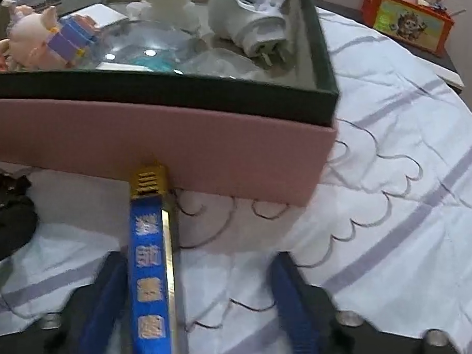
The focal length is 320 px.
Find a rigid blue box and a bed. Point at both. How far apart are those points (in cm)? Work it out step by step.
Rigid blue box: pixel (154, 275), depth: about 10.1 cm
Bed: pixel (436, 218), depth: about 12.4 cm
Offset in the image plane: about 13.2 cm
Depth offset = 12.4 - 10.1 = 2.3 cm
Distance = sqrt(offset in the image plane^2 + depth offset^2) = sqrt(13.2^2 + 2.3^2) = 13.4 cm
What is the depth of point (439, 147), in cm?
15.2
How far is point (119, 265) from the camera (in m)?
0.106
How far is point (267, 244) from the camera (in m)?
0.124
